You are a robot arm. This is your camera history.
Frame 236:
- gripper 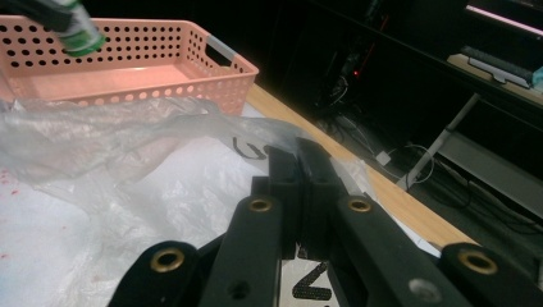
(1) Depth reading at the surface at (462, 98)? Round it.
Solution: 1.3 meters
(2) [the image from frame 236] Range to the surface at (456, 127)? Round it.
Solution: 1.4 meters
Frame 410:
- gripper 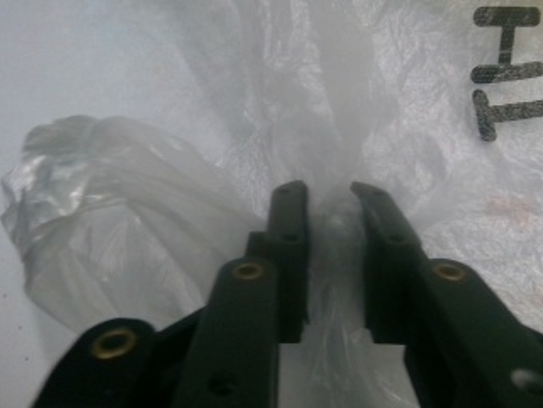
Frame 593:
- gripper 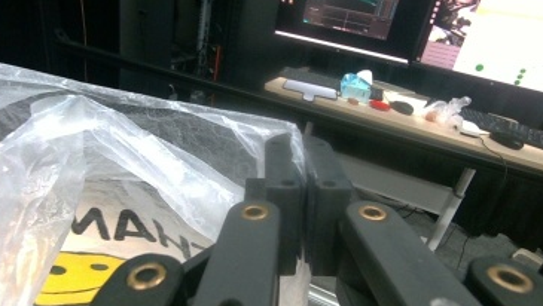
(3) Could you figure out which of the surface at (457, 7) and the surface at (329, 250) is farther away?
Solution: The surface at (457, 7)
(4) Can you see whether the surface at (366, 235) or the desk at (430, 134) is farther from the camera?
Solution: The desk at (430, 134)
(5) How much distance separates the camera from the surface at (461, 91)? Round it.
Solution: 1.5 meters
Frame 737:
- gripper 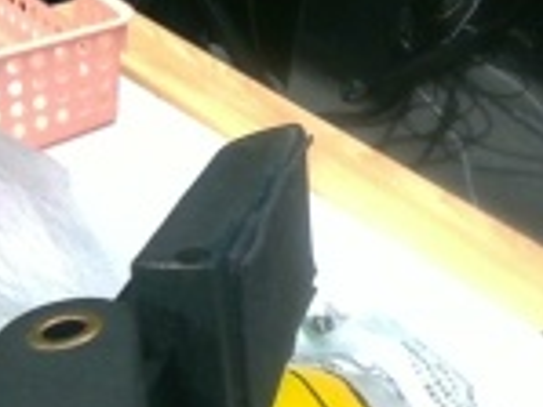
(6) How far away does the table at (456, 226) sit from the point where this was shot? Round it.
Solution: 0.6 meters
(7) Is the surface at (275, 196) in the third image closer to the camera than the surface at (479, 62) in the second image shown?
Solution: Yes
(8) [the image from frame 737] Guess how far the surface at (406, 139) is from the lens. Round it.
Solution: 1.8 meters
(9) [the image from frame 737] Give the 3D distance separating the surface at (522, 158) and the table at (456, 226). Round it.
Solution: 1.3 meters
